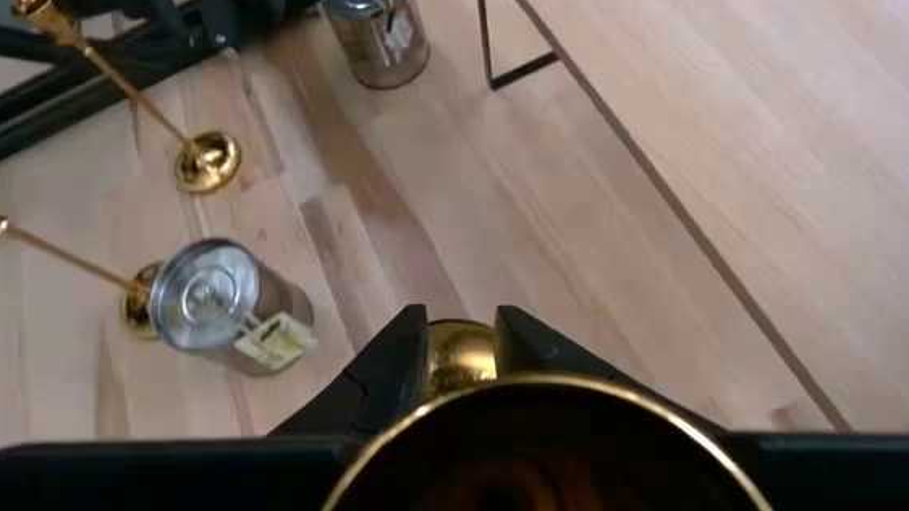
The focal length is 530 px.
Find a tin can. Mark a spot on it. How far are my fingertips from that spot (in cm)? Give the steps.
Where the fingertips would meet: pixel (470, 324), depth ≈ 10.9 cm
Tin can: pixel (367, 0), depth ≈ 41.1 cm
Ahead = object depth - fingertip depth = 41.1 - 10.9 = 30.2 cm
Right of the fingertips ≈ -5.1 cm
Down from the fingertips ≈ -20.3 cm
Distance = √(ahead² + right² + down²) = √(30.2² + (-5.1)² + (-20.3)²) = 36.7 cm
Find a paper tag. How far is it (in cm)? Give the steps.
Location: (277, 340)
Opposite edges: (252, 358), (304, 324)
Apparent span = √((304 - 252)² + (358 - 324)²) = 62 px
Real span ≈ 3.8 cm
Depth = focal length · real span / apparent span = 530 · 3.8 / 62 = 32.5 cm
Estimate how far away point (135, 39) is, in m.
0.551
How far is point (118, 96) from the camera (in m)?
0.550
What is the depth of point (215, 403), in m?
0.393
